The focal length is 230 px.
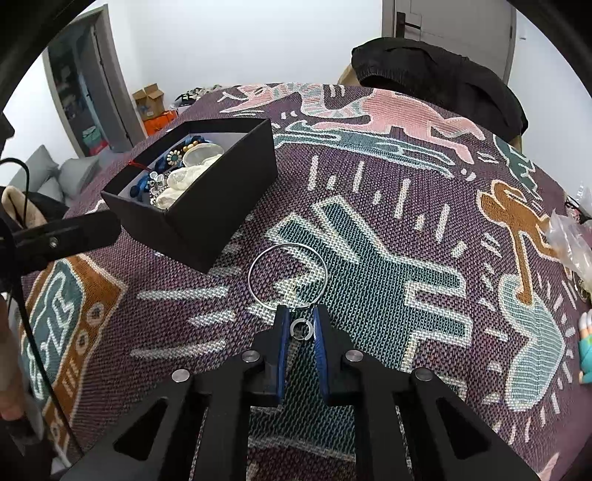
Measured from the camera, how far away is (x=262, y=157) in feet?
0.552

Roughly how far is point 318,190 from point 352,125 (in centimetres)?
16.1

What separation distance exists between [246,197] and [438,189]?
0.597 ft

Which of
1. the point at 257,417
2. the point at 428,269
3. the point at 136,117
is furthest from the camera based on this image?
the point at 136,117

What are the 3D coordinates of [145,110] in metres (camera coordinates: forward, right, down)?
(1.630, -1.633, -1.527)

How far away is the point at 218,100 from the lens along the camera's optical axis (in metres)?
0.370

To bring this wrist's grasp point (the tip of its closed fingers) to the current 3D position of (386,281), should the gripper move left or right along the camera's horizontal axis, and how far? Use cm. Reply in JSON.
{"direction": "right", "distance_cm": 5.5}

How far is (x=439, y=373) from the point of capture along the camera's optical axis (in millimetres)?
101

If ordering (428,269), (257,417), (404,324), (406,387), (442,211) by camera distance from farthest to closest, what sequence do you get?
(442,211) > (428,269) > (404,324) > (257,417) > (406,387)

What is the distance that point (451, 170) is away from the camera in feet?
0.689

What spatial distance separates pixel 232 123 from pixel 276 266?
13.4 centimetres

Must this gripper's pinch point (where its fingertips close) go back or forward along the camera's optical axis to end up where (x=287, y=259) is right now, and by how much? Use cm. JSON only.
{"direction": "forward", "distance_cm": 2.3}

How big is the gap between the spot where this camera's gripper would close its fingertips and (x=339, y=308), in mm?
23

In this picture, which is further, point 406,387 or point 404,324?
point 404,324

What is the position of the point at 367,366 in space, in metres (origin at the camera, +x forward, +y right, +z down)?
(0.072, 0.024, 0.040)

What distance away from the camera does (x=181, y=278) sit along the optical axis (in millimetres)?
147

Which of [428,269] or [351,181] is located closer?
[428,269]

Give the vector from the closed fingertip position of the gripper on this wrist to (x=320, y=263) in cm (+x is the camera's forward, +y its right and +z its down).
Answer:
(2.0, 1.2, -3.1)

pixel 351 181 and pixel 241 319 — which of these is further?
pixel 351 181

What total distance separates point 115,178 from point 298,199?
0.163 m

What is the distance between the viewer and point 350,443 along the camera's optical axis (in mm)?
84

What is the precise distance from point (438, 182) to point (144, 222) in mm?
263

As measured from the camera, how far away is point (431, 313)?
0.124 meters

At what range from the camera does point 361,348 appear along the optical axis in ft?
0.379

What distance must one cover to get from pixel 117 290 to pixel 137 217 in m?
0.071

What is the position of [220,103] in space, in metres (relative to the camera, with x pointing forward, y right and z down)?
(0.365, -0.159, -0.304)

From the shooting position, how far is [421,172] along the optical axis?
20.6 cm
